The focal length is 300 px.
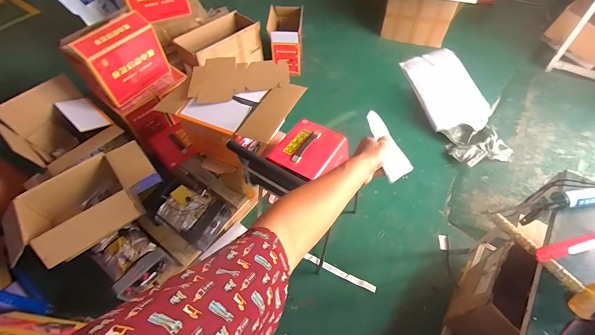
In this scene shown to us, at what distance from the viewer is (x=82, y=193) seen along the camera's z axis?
1324 mm

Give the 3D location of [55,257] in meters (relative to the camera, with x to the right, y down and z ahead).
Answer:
(-0.820, 0.305, 1.061)

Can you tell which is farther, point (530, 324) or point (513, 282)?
point (513, 282)

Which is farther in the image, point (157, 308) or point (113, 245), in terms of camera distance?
point (113, 245)

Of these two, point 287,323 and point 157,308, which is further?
point 287,323

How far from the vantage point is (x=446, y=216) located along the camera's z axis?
66.34 inches

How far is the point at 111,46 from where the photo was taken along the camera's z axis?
4.629ft

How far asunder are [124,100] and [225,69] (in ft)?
1.98

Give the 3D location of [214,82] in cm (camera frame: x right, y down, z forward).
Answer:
(-37.9, -39.2, 141.0)

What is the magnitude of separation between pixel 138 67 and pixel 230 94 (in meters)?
0.60

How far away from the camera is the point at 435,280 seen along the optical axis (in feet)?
4.88

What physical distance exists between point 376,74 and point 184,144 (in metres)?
1.59

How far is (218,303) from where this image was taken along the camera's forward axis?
24.1 cm

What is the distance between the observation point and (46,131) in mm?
1334

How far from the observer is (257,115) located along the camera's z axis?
51.92 inches

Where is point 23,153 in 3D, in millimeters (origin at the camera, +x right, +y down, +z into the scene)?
(-1228, -63, 1410)

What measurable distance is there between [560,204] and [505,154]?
113.1cm

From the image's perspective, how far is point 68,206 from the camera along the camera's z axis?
4.300 feet

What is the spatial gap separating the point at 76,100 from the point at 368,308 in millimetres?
1812

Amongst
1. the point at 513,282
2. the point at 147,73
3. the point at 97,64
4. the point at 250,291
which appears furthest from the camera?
the point at 147,73

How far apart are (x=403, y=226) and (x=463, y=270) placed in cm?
35.9

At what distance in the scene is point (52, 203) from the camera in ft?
4.12

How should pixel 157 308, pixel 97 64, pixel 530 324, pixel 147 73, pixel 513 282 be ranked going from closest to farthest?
pixel 157 308 → pixel 530 324 → pixel 513 282 → pixel 97 64 → pixel 147 73
